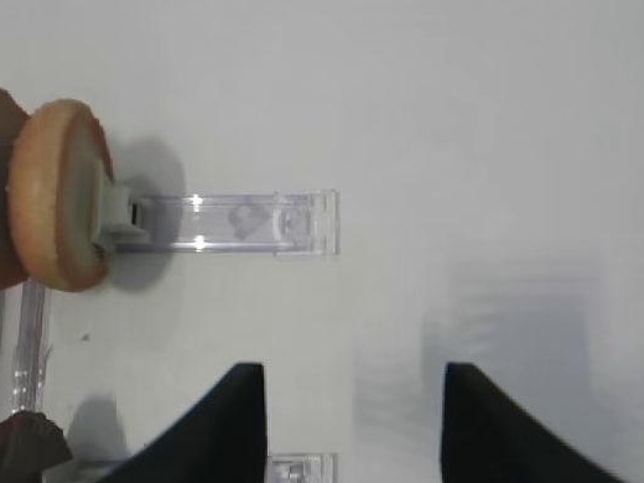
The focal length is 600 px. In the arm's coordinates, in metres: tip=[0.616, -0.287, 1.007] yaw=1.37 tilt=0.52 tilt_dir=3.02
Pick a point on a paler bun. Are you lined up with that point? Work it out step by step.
Paler bun: at (62, 191)
Where the gripper would land: (366, 378)
Gap right in the picture: about -0.132 m
Gap up in the picture: about 0.081 m
Picture right, in the arm's axes = (cos(yaw), sin(yaw)) = (cos(1.37), sin(1.37)) = (0.199, 0.980)
Picture up, in the arm's axes = (-sin(yaw), cos(yaw)) = (-0.980, 0.199)
Move = gap right * picture right + gap up * picture up = -0.132 * (0.199, 0.980) + 0.081 * (-0.980, 0.199) = (-0.106, -0.113) m
Goal = tip + move = (0.616, -0.287) + (-0.106, -0.113) = (0.510, -0.400) m
Length of the move = sqrt((-0.106)^2 + (-0.113)^2) = 0.155 m
Lined up (within 0.02 m)? 0.155 >= 0.02, so no
